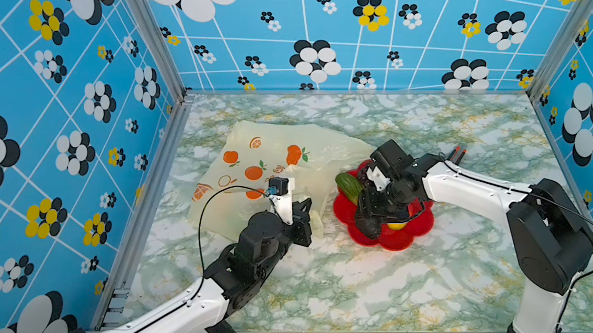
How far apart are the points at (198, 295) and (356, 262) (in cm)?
41.8
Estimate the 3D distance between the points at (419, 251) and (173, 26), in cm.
91.3
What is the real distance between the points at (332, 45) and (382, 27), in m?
0.160
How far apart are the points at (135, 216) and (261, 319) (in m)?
0.470
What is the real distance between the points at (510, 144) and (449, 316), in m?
0.535
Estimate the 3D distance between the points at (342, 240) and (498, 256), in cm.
37.6
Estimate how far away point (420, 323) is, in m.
0.796
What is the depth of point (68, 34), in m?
0.767
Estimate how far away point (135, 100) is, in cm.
102.6
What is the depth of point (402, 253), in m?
0.887
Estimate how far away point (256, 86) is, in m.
1.249
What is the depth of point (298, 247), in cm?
90.2
